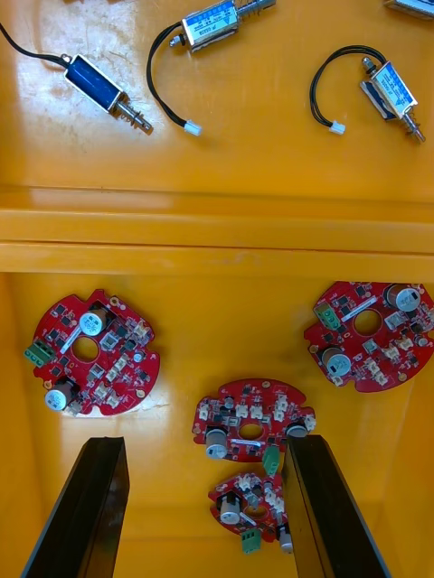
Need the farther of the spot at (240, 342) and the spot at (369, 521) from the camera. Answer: the spot at (369, 521)
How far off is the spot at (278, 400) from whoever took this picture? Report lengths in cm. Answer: 25.9 cm
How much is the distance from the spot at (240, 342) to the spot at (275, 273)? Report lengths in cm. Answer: 9.7 cm
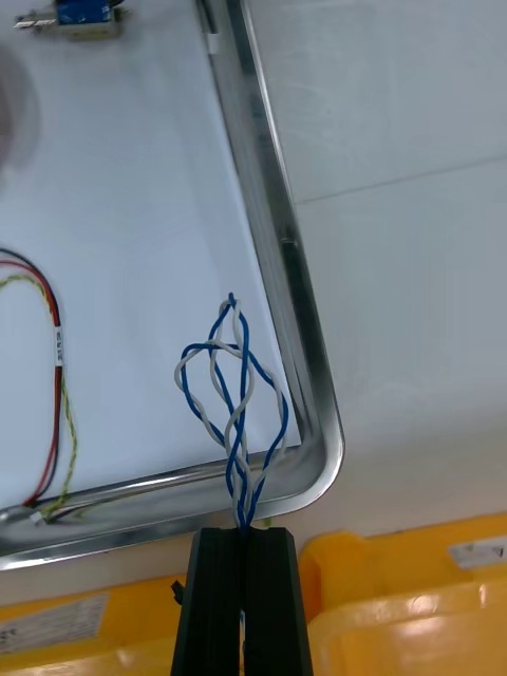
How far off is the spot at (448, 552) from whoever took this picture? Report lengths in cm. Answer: 23.9 cm
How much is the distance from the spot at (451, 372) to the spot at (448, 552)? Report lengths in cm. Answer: 10.5 cm
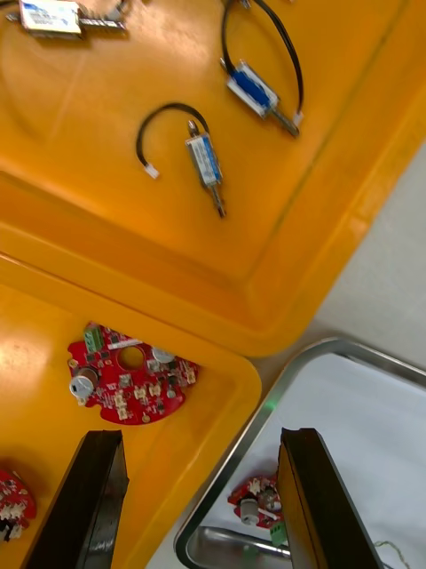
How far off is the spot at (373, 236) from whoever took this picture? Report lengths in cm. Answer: 24.8 cm
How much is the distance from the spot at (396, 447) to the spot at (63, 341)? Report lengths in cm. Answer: 30.3 cm
